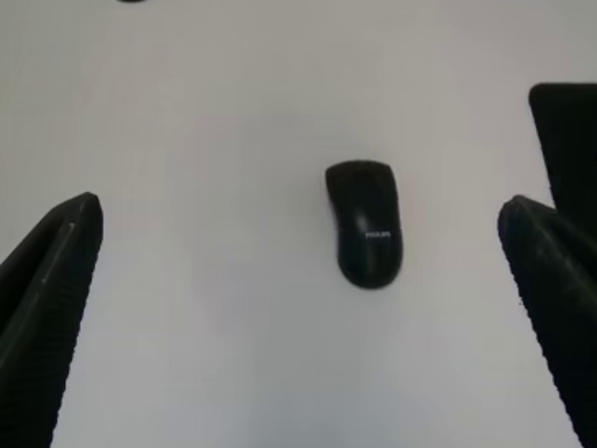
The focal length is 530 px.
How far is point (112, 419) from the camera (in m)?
0.39
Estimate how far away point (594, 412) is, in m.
0.09
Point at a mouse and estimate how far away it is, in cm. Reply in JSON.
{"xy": [364, 225], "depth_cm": 42.7}
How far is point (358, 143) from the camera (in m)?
0.49
